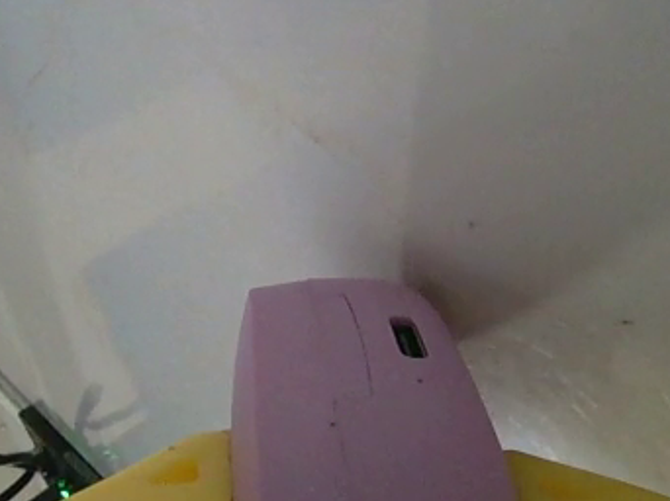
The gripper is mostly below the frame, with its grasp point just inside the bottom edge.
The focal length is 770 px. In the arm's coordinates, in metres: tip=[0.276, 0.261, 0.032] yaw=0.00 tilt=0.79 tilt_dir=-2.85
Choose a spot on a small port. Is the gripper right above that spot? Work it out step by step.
Small port: at (406, 333)
Spot straight below the gripper: (491, 389)
Offset right in the picture: about -0.003 m
Offset up in the picture: about 0.020 m
Picture right, in the arm's axes = (cos(yaw), sin(yaw)) = (cos(0.00), sin(0.00)) = (1.000, 0.000)
Picture up, in the arm's axes = (-sin(yaw), cos(yaw)) = (0.000, 1.000)
Move = offset right * picture right + offset up * picture up = -0.003 * (1.000, 0.000) + 0.020 * (0.000, 1.000) = (-0.003, 0.020) m
Goal = tip + move = (0.276, 0.261) + (-0.003, 0.020) = (0.273, 0.281) m
Distance to move = sqrt((-0.003)^2 + 0.020^2) = 0.02022 m
Lined up (within 0.02 m)? 0.02022 >= 0.02, so no
